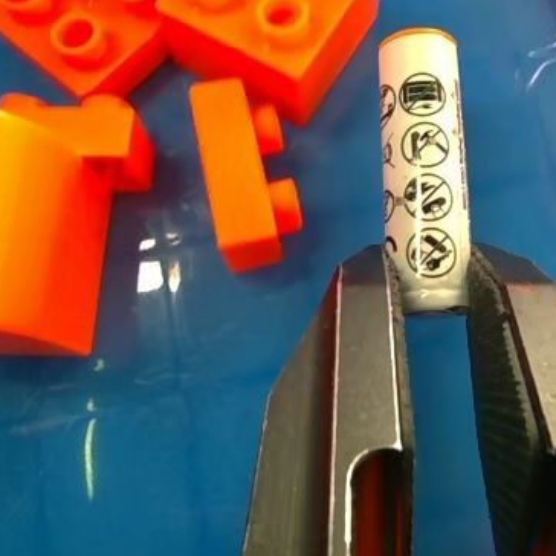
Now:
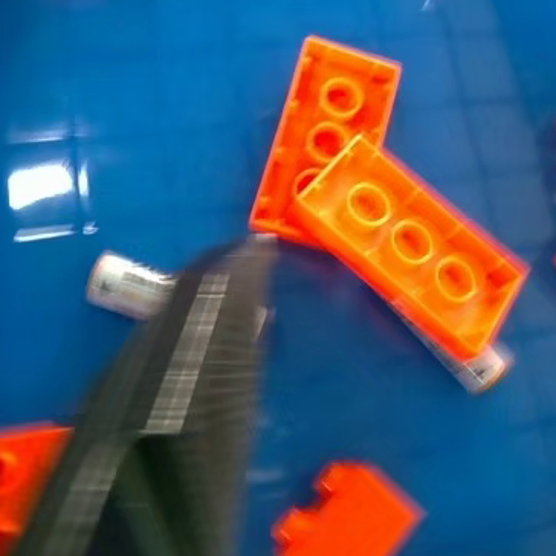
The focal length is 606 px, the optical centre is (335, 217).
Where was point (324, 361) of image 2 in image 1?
out of view
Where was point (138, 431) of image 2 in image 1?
on the gripper
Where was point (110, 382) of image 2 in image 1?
on the gripper
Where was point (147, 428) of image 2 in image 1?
on the gripper
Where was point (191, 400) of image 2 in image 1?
on the gripper
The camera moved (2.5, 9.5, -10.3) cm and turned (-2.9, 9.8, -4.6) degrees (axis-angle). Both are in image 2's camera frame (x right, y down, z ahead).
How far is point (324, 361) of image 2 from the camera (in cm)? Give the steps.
Same point in image 1: out of view, so can't triangulate
Depth by eye ≈ 16.5 cm
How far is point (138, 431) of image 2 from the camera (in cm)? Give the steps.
Same point in image 1: it moves with the camera, so can't triangulate
Depth by eye ≈ 6.2 cm
